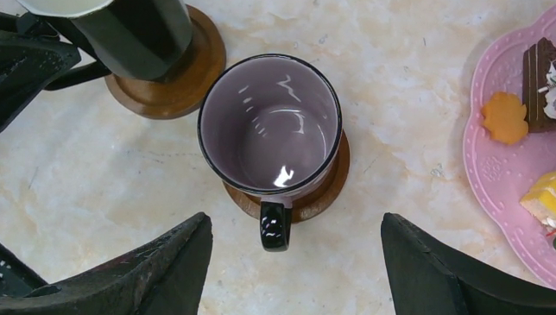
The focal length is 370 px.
(1) Tell me how far into the scene point (96, 91) sits, measured from the camera. Answer in a sentence.
Solution: In this image, the depth of point (96, 91) is roughly 354 mm.
(2) Is point (186, 101) nearer to the point the photo was taken from than point (236, 80)? Reply YES or NO.
Solution: NO.
(3) Let me know the depth of point (363, 195). Tell me briefly.
Solution: The image puts point (363, 195) at a depth of 306 mm.
(4) Range to point (332, 38)? Tell me briefly.
Solution: Along the camera's viewing axis, point (332, 38) is 337 mm out.
